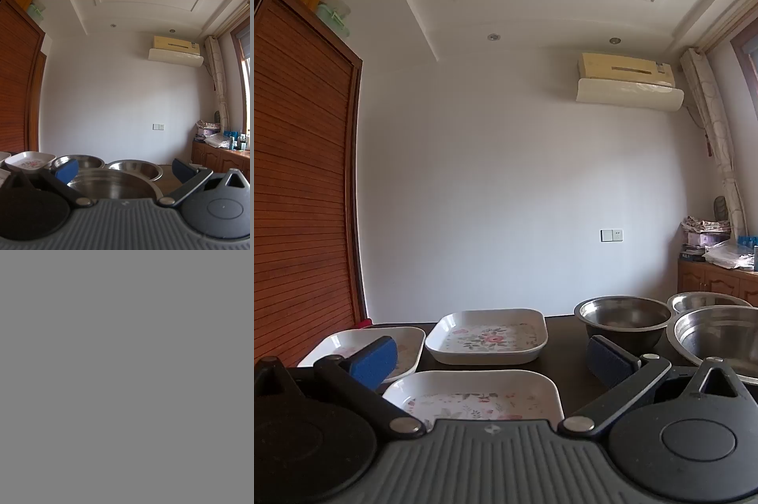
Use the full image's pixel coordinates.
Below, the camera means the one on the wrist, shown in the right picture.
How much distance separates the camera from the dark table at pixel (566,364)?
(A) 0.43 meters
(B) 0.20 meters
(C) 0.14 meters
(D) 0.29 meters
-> D
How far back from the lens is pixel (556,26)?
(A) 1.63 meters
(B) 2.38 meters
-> A
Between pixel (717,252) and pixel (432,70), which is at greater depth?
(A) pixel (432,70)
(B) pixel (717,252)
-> A
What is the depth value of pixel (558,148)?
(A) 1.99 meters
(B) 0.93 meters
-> A
